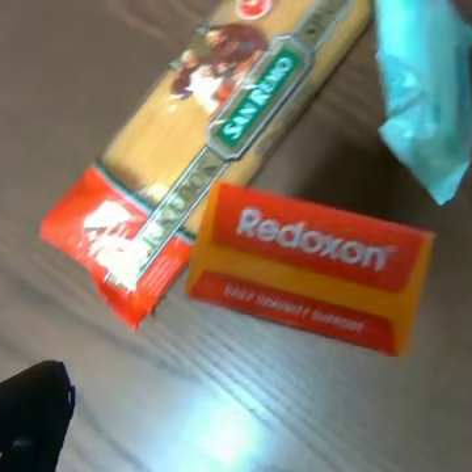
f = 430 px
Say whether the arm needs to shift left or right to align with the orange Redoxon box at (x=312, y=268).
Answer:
Right
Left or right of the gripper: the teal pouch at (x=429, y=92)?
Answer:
Right
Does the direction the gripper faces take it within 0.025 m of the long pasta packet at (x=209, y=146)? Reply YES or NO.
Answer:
NO
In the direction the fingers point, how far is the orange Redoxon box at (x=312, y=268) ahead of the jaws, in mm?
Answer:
36 mm
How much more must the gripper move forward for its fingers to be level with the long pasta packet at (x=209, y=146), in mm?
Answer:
176 mm
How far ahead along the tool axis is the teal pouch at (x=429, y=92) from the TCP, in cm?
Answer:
15.0 cm
